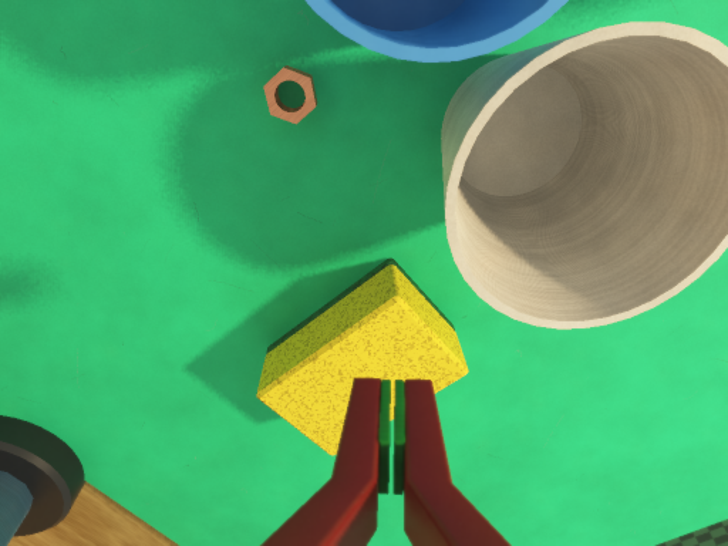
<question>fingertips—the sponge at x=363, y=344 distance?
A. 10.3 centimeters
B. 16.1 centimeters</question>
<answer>A</answer>
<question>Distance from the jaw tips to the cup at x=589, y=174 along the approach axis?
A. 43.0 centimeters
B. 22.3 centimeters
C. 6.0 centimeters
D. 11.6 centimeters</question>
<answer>D</answer>
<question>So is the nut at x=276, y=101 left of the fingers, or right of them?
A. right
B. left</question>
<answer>B</answer>
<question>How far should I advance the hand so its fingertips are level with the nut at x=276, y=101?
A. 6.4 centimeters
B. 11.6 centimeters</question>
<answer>B</answer>
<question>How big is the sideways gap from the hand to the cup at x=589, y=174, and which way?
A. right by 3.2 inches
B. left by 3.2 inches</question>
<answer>A</answer>
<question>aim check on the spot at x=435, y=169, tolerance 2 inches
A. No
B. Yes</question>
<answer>B</answer>
